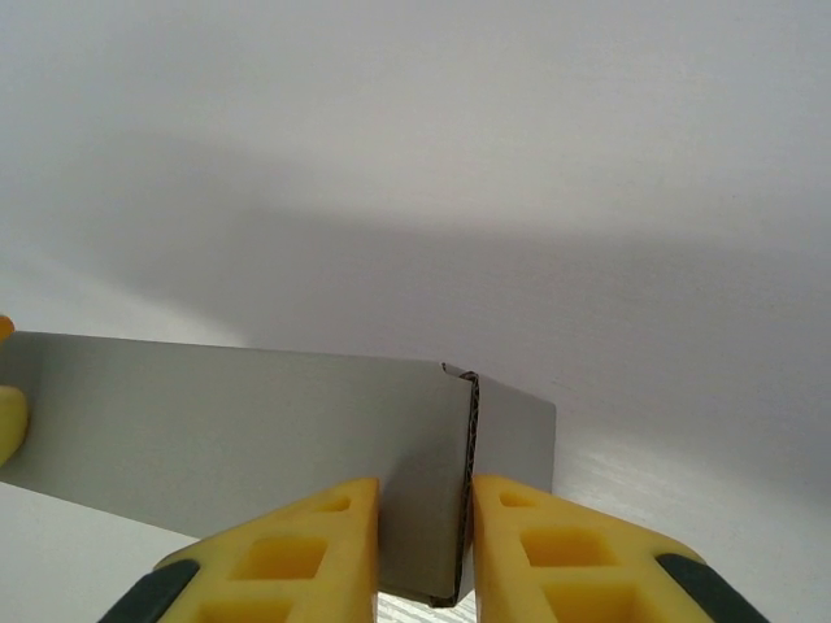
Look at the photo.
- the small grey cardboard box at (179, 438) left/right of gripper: Left.
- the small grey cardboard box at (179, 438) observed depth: 4.9 inches.
